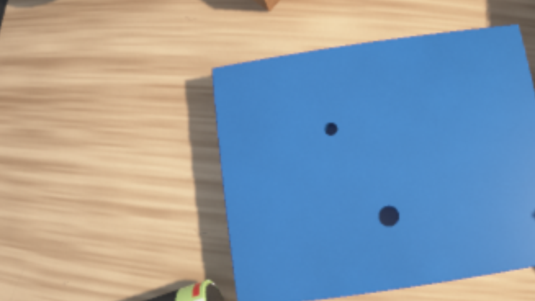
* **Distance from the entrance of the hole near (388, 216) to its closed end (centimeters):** 1
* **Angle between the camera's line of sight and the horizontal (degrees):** 75
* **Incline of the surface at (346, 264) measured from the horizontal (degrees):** 0
